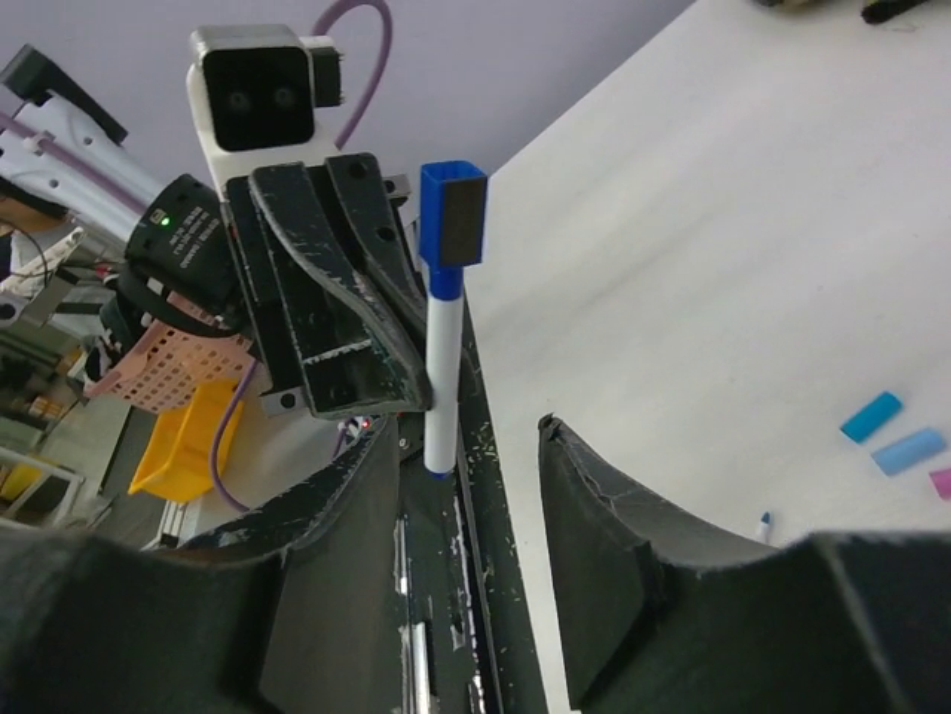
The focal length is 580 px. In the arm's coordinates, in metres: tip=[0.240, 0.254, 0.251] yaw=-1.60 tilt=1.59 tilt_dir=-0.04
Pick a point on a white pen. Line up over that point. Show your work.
White pen: at (440, 246)
Going straight down, the gripper lands at: (769, 632)
Error right in the picture ≈ 0.012 m (measured parallel to the ground, though from here the point appears left of the landing spot)
Error up in the picture ≈ 0.036 m
Picture right, in the arm's axes = (cos(yaw), sin(yaw)) = (cos(-1.60), sin(-1.60)) = (-0.029, -1.000)
Picture up, in the arm's axes = (-sin(yaw), cos(yaw)) = (1.000, -0.029)
Move = error right × picture right + error up × picture up = 0.012 × (-0.029, -1.000) + 0.036 × (1.000, -0.029) = (0.036, -0.013) m
Goal = tip + move = (0.240, 0.254) + (0.036, -0.013) = (0.276, 0.241) m
Length of the move = √(0.036² + (-0.013)²) = 0.038 m
Lined up to begin with (within 0.02 m)? 0.038 ≥ 0.02, so no
